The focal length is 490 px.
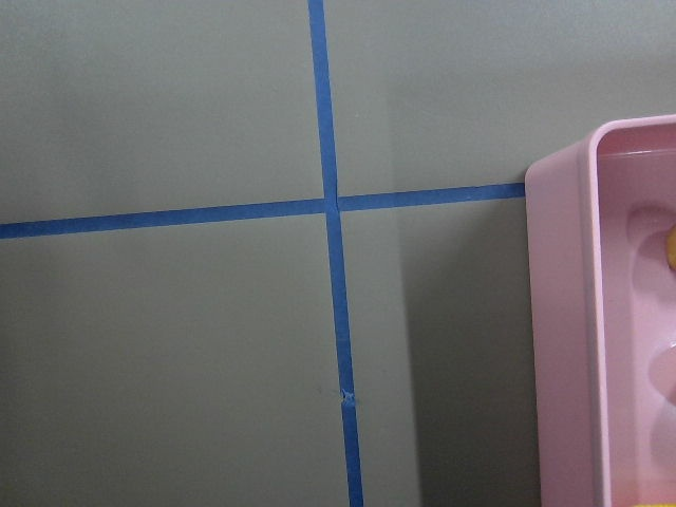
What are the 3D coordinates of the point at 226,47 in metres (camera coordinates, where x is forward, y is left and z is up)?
(0.325, 0.074, 0.139)

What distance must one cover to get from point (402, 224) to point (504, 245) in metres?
0.072

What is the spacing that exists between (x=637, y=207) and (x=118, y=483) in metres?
0.410

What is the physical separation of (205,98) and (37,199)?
0.133 meters

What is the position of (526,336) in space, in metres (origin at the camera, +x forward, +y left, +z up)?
(0.344, -0.132, -0.056)

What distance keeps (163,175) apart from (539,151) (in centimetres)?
25.5

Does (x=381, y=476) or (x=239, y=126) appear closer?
(x=239, y=126)

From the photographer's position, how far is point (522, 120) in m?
0.331

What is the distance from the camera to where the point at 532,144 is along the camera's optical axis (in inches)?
13.10

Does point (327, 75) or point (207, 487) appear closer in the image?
point (327, 75)

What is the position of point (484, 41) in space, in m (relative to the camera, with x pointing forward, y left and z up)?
(0.326, -0.097, 0.143)

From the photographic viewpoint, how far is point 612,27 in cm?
32.6

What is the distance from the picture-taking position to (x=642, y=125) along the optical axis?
0.230 m

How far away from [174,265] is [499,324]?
0.228 meters

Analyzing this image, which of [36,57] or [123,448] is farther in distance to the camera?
[123,448]

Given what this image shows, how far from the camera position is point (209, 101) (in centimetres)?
32.8

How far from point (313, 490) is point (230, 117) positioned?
10.54 inches

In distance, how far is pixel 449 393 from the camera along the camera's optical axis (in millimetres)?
348

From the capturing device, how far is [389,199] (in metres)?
0.335

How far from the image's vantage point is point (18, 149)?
32.9cm

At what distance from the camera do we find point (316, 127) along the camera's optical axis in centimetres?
33.0
